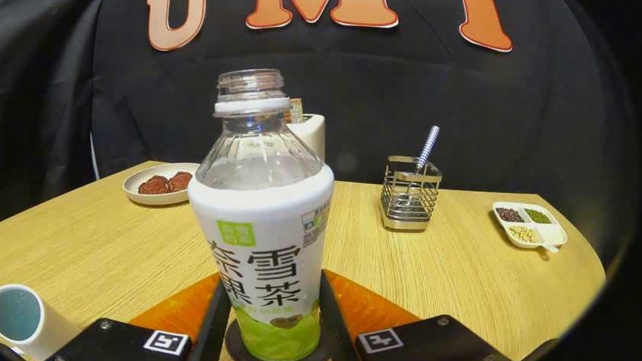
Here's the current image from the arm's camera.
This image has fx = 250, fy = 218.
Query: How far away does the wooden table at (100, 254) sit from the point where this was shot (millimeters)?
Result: around 232 millimeters
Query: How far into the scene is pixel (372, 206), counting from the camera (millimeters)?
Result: around 382 millimeters
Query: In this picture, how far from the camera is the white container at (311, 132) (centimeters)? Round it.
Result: around 29 centimeters
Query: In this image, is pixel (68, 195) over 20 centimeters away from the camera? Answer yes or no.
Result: yes
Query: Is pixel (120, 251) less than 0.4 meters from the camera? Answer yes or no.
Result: yes
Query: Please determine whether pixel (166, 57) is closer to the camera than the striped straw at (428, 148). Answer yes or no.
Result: no
